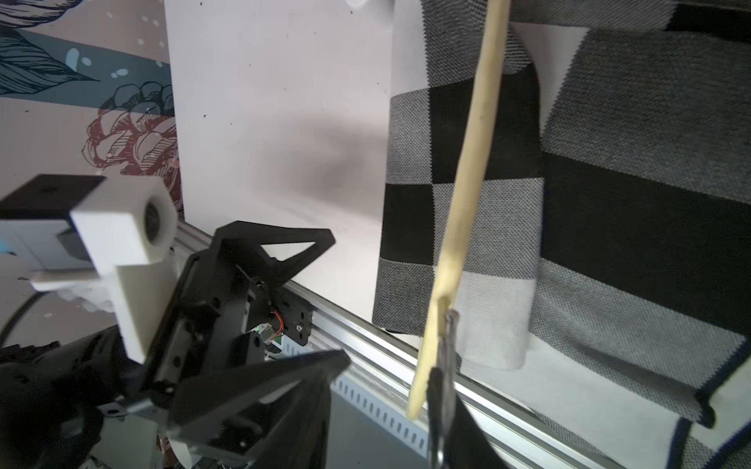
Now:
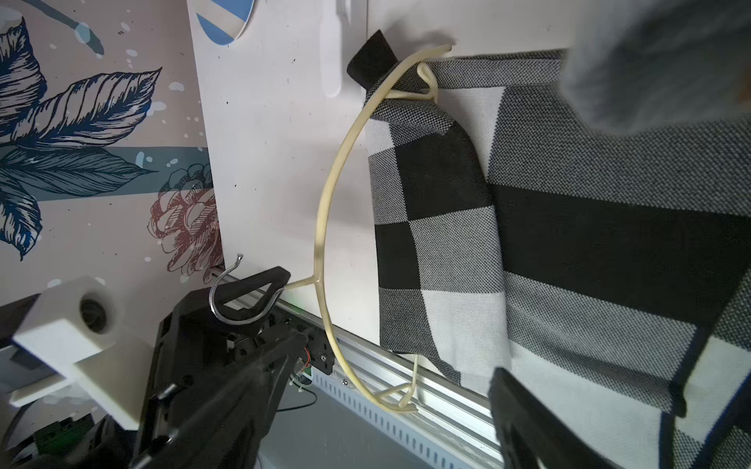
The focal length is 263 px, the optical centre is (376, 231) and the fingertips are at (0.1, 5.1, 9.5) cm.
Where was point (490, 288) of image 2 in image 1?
[522, 273]
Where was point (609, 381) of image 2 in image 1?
[635, 385]
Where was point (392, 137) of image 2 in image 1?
[428, 75]
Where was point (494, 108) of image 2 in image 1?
[568, 55]
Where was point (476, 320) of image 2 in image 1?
[499, 307]
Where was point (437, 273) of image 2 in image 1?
[457, 250]
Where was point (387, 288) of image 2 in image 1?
[390, 260]
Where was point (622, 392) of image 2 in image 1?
[648, 397]
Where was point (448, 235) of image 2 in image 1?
[480, 207]
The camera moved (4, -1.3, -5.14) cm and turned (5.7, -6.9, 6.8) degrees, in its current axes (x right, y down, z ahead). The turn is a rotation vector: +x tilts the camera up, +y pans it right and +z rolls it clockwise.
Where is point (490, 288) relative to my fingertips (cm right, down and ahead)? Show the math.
Same point in image 1: (522, 273)
Lens distortion: small
Corrected for the turn = (522, 273) rotated by (-5.7, 6.9, -6.8) degrees = (576, 283)
Disparity in x = 576 − 490 = 86 px
Pixels from centre = 576 − 376 = 200 px
Depth = (focal length × move right − pixels from centre × move ahead) / disparity = (263 × 4 − 200 × (-5.14)) / 86 = (1052 − (-1028)) / 86 = 2080 / 86 = 24.2 cm
Right of the camera ≈ 10.5 cm
Down from the camera ≈ 4.8 cm
Offset = (right, down, depth) − fingertips = (10.5, 4.8, 24.2) − (0.1, 5.1, 9.5) = (10.4, -0.3, 14.7) cm
Would closing now pinch that exact spot? no
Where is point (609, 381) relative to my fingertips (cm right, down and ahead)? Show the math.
Same point in image 1: (635, 385)
Lens distortion: small
Corrected for the turn = (635, 385) rotated by (-5.7, 6.9, -6.8) degrees = (752, 408)
Disparity in x = 752 − 609 = 143 px
Pixels from centre = 752 − 376 = 376 px
Depth = (focal length × move right − pixels from centre × move ahead) / disparity = (263 × 4 − 376 × (-5.14)) / 143 = (1052 − (-1932.64)) / 143 = 2984.64 / 143 = 20.9 cm
Right of the camera ≈ 18.5 cm
Down from the camera ≈ 11.2 cm
Offset = (right, down, depth) − fingertips = (18.5, 11.2, 20.9) − (0.1, 5.1, 9.5) = (18.4, 6.1, 11.4) cm
Would closing now pinch that exact spot? no
